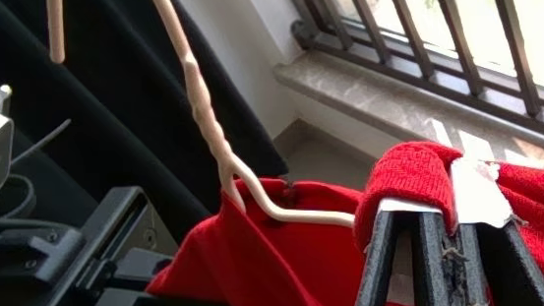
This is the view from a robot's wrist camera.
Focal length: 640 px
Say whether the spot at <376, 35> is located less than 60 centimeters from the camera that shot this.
no
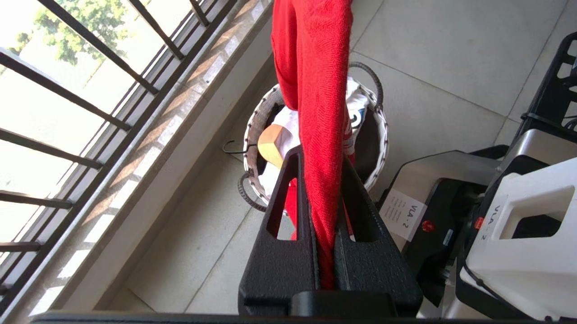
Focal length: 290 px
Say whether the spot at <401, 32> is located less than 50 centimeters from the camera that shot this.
no
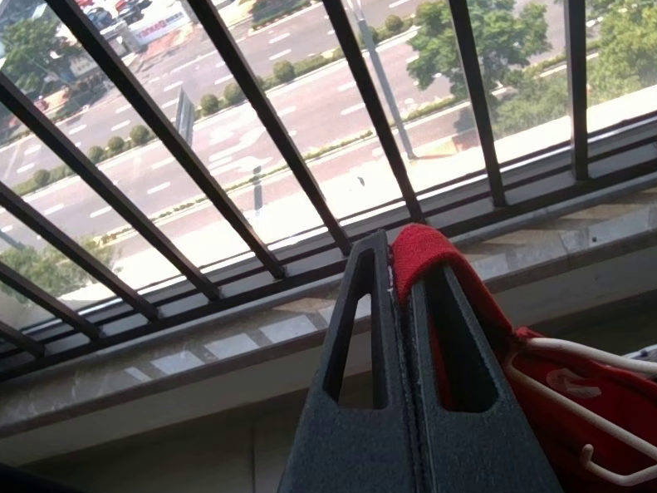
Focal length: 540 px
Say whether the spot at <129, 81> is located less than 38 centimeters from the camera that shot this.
no
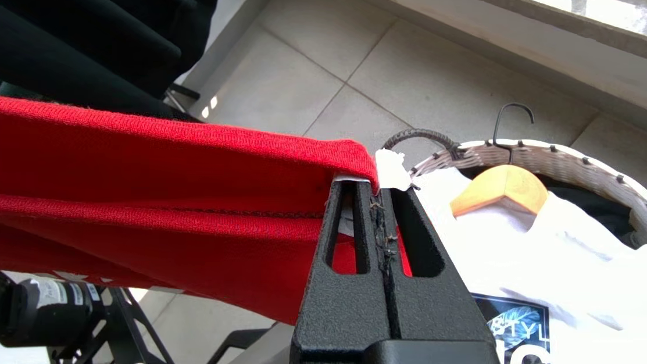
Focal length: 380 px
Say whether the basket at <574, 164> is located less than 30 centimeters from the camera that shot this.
no
